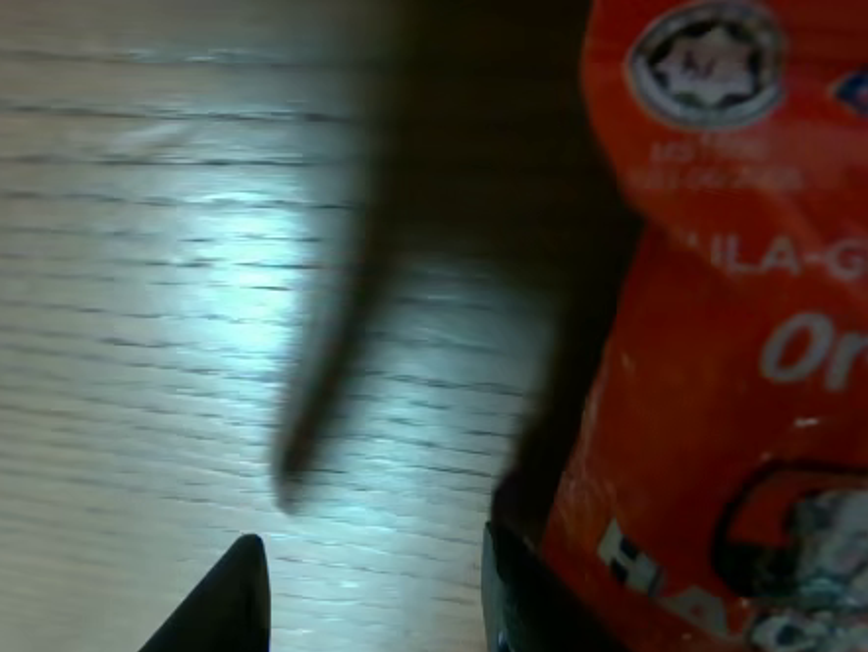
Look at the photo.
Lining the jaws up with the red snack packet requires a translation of 4.1 cm to the right and 2.8 cm up.
